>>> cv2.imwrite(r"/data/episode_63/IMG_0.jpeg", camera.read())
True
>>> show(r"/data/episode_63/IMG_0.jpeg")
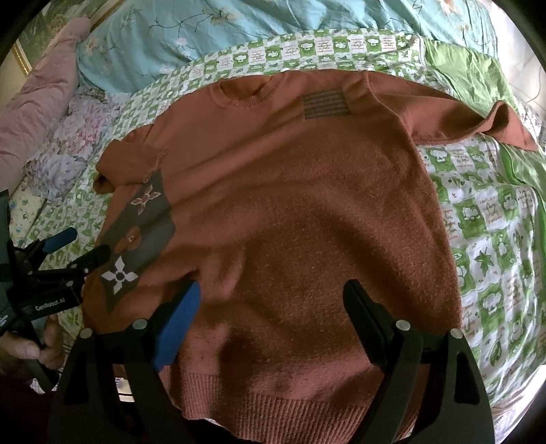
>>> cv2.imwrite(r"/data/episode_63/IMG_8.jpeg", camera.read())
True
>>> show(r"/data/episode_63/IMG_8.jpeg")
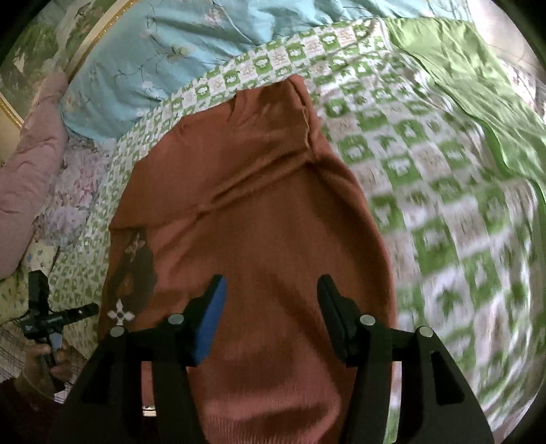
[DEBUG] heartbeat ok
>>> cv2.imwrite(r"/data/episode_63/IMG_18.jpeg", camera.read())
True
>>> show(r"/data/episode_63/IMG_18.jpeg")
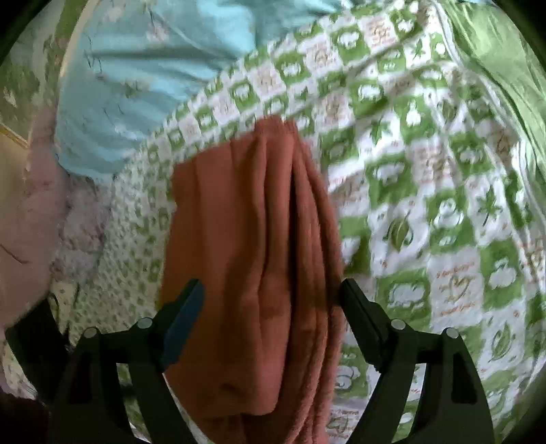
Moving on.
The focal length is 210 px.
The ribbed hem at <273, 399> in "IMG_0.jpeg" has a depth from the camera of 114 millimeters.
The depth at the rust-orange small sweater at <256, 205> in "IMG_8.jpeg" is 238 millimeters.
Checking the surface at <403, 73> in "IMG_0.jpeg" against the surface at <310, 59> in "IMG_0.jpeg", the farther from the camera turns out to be the surface at <310, 59> in "IMG_0.jpeg".
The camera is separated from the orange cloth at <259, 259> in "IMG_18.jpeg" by 139 millimeters.
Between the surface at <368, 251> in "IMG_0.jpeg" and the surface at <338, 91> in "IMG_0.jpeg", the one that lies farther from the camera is the surface at <338, 91> in "IMG_0.jpeg".
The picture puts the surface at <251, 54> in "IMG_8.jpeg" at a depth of 364 millimeters.
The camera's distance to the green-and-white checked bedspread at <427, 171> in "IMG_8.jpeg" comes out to 170 millimeters.
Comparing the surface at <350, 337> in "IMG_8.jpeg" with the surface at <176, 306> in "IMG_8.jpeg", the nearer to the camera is the surface at <350, 337> in "IMG_8.jpeg".
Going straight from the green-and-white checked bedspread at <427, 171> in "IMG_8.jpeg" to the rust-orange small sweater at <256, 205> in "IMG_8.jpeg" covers 195 millimeters.
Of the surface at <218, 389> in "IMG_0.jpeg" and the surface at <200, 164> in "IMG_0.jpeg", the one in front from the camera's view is the surface at <218, 389> in "IMG_0.jpeg".
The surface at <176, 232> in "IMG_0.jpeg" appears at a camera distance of 237 millimeters.
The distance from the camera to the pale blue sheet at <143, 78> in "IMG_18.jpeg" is 259 millimeters.
